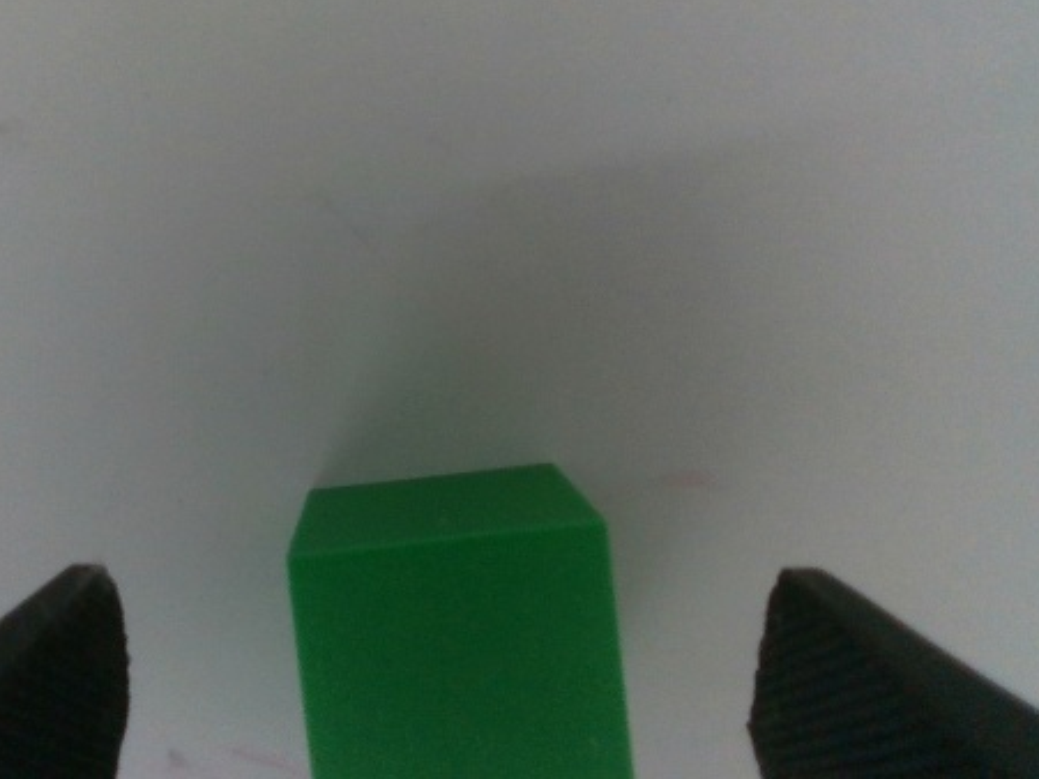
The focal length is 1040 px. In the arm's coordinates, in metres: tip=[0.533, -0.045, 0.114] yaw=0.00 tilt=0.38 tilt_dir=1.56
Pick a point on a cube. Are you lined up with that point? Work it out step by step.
Cube: pixel (450, 568)
Going straight down, the gripper lands at: (423, 591)
Gap right in the picture ≈ 0.004 m
Gap up in the picture ≈ 0.003 m
Picture right, in the arm's axes = (cos(yaw), sin(yaw)) = (cos(0.00), sin(0.00)) = (1.000, 0.000)
Picture up, in the arm's axes = (-sin(yaw), cos(yaw)) = (0.000, 1.000)
Move = gap right * picture right + gap up * picture up = 0.004 * (1.000, 0.000) + 0.003 * (0.000, 1.000) = (0.004, 0.003) m
Target = tip + move = (0.533, -0.045) + (0.004, 0.003) = (0.537, -0.042) m
Distance to move = sqrt(0.004^2 + 0.003^2) = 0.005 m
Lined up (within 0.02 m)? 0.005 < 0.02, so yes
